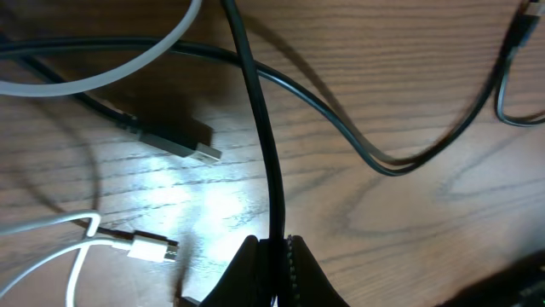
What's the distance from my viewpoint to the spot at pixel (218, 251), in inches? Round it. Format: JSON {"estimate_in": 6}
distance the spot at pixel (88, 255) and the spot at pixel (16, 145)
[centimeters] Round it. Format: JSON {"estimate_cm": 6}
